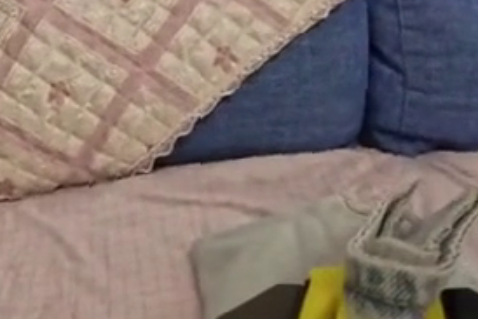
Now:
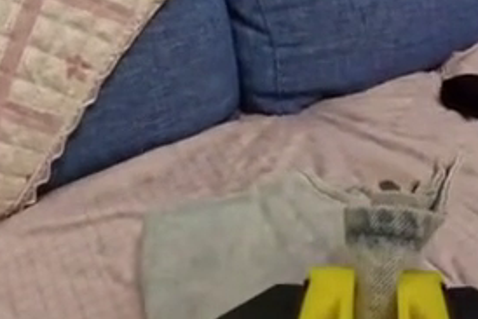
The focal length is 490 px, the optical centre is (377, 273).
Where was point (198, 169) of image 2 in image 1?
[310, 183]
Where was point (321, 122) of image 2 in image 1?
[434, 170]
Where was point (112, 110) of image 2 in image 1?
[246, 107]
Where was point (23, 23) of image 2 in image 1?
[186, 2]
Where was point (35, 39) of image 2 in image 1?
[194, 20]
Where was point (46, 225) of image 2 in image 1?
[155, 195]
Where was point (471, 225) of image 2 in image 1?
out of view
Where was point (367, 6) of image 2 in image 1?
out of view
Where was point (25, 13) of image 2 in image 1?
out of view
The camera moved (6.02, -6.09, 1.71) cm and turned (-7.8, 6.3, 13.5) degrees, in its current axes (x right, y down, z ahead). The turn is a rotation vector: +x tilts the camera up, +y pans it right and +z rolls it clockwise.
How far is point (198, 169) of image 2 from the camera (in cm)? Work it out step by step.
Match in image 1: (310, 183)
Lens distortion: too large to triangulate
Depth by eye ~ 91.9 cm
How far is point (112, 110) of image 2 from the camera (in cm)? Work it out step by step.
Match in image 1: (246, 107)
Lens distortion: too large to triangulate
Depth by eye ~ 85.1 cm
